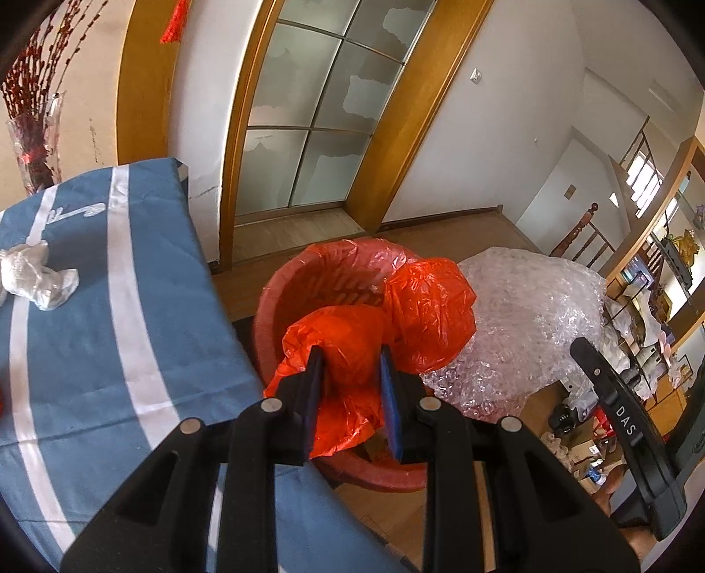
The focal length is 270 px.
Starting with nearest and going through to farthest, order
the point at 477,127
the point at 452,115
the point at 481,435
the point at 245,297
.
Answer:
the point at 481,435, the point at 245,297, the point at 452,115, the point at 477,127

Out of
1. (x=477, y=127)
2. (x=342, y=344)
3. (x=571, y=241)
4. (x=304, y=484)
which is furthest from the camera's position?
(x=571, y=241)

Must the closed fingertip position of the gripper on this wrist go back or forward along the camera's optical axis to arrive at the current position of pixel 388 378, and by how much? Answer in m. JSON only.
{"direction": "back", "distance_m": 0.038}

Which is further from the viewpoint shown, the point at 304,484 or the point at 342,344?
the point at 304,484

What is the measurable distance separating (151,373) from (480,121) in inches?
80.70

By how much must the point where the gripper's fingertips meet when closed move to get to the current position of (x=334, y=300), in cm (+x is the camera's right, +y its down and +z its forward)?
(-2.2, -1.8, 24.5)

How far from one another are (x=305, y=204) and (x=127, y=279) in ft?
4.919

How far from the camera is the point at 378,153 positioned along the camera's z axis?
1.442 metres

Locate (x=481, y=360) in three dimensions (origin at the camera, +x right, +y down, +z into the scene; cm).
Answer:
(9.2, 5.1, 17.0)

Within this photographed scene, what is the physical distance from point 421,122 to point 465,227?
1.461 m

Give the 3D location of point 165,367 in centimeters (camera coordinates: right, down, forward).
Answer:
(-12.9, 5.5, 15.0)

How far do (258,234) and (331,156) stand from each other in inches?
23.58

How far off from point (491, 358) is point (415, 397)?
0.116m

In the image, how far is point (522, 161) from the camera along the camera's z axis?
2499 mm

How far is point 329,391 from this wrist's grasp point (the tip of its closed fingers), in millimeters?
26

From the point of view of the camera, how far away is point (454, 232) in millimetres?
2222

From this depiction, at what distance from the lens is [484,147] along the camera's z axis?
1.751 meters

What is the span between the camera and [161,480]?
0.043 m

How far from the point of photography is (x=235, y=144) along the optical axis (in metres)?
0.719

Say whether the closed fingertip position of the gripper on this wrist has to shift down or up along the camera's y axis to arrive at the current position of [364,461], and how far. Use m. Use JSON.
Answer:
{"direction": "down", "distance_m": 0.089}

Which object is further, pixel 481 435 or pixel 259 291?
pixel 259 291

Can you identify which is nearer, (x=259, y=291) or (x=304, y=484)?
(x=304, y=484)

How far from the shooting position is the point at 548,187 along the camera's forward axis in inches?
147.44

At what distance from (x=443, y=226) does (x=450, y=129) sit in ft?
3.248

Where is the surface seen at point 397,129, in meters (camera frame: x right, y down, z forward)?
(0.261, -0.877, 1.297)

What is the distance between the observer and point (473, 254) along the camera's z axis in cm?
209.8

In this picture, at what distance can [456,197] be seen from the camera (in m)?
2.123
